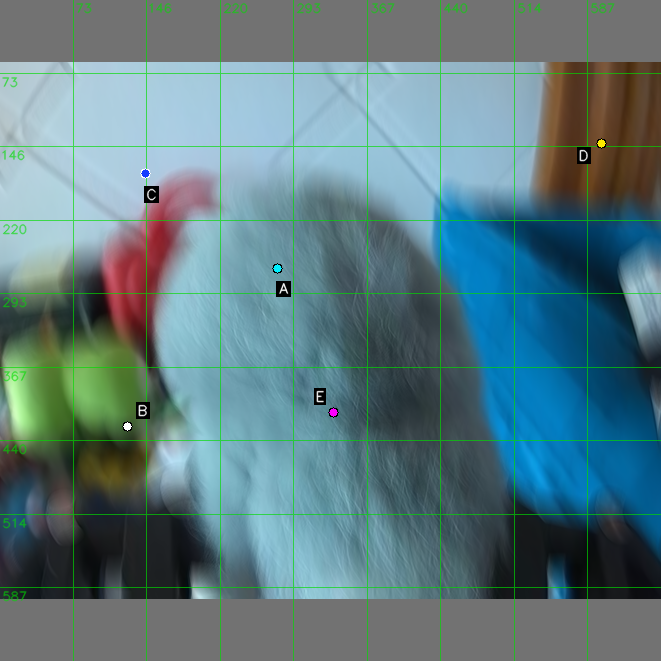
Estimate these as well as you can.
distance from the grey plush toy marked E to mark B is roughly 0.492 meters
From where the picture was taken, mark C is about 0.590 meters away.
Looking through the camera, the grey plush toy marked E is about 0.066 meters away.
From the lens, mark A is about 0.068 meters away.
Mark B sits 0.466 meters from the camera.
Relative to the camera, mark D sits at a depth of 0.688 meters.
